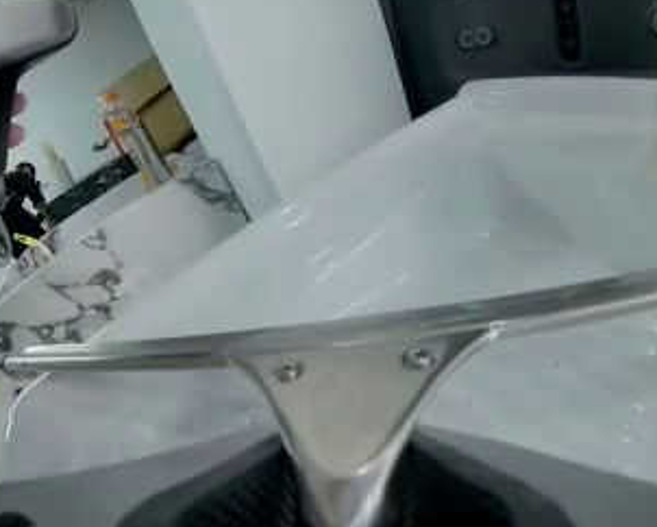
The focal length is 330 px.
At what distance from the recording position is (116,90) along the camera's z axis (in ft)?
4.04

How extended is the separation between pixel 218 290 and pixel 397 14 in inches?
18.15

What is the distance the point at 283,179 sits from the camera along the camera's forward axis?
36.1 cm

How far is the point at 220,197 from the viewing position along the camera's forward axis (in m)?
0.48

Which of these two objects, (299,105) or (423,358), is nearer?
(423,358)

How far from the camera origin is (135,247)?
43.5 cm

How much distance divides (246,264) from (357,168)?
0.354ft

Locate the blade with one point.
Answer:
(394, 332)

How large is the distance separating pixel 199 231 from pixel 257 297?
0.30 meters

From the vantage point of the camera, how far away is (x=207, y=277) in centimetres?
20.4

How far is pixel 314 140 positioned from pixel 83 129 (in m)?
3.26

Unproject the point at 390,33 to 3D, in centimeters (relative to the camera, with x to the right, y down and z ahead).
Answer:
(9.0, -34.8, 43.2)

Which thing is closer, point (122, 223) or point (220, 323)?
point (220, 323)

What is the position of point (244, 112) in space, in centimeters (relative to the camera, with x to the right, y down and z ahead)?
(-8.6, -15.3, 31.3)

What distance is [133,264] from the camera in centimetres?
43.9

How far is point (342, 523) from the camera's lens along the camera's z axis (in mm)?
73

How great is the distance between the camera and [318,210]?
23.2 centimetres

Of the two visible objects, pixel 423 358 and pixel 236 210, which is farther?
pixel 236 210
